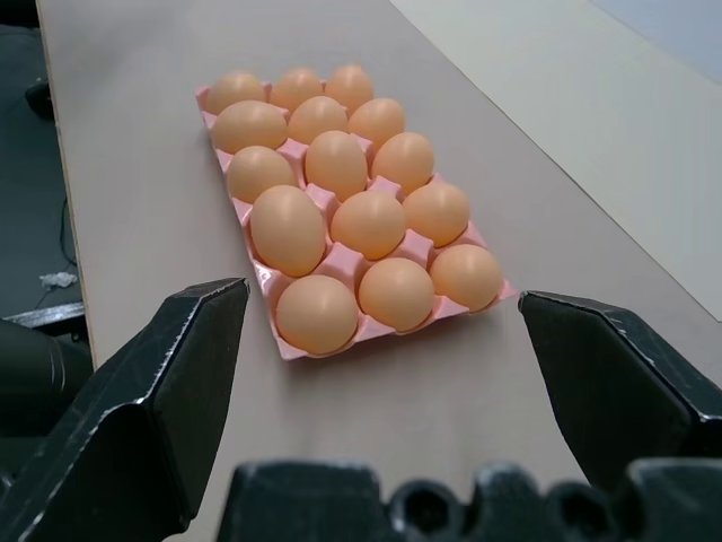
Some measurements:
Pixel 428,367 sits 0.239 metres from the camera.
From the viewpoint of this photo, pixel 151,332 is 0.067 metres away.
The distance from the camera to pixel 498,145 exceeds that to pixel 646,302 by 0.105 metres.
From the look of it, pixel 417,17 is 0.562 metres from the camera.
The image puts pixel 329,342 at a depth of 0.208 metres.
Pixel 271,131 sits 0.283 metres from the camera.
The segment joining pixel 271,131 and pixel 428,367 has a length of 0.174 metres.
